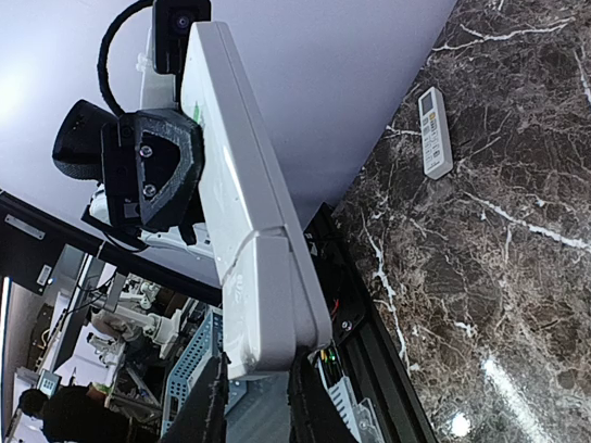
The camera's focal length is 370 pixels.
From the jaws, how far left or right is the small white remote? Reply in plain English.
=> It comes to 22.3 centimetres to the right.
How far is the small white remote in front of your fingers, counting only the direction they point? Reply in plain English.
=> 33.9 centimetres or so.
